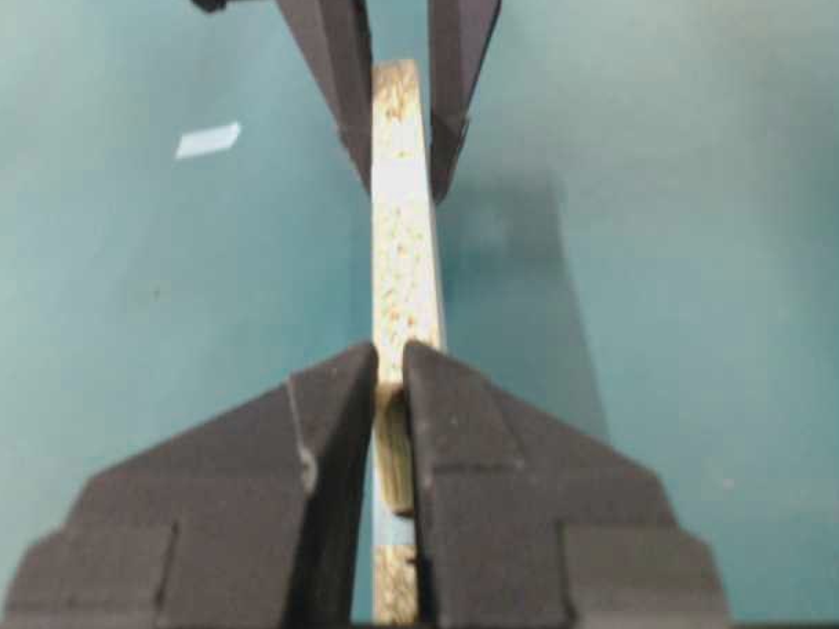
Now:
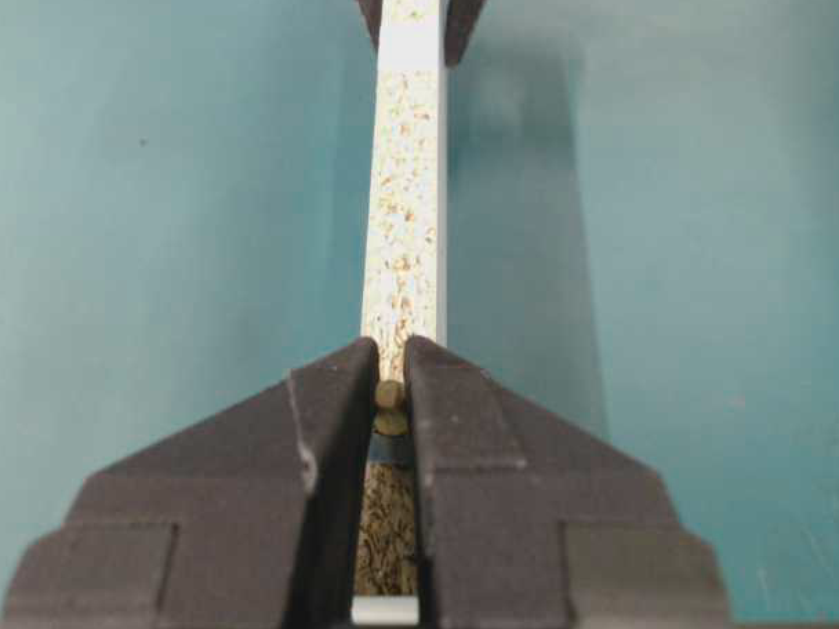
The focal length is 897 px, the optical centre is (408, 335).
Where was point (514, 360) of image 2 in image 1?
hidden
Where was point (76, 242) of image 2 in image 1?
hidden
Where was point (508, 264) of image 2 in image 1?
hidden
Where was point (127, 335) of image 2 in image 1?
hidden
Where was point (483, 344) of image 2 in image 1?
hidden
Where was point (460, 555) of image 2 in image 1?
on the gripper
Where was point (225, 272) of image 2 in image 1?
hidden
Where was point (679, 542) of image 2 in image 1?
on the gripper
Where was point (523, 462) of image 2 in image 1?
on the gripper
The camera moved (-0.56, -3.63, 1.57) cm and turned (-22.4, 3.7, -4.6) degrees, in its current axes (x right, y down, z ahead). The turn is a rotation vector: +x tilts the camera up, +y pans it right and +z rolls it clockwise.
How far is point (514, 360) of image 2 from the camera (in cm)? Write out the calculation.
Same point in image 1: hidden, so can't triangulate
Depth by eye ≈ 21.1 cm
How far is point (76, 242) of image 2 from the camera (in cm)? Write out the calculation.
Same point in image 1: hidden, so can't triangulate
Depth by eye ≈ 25.1 cm
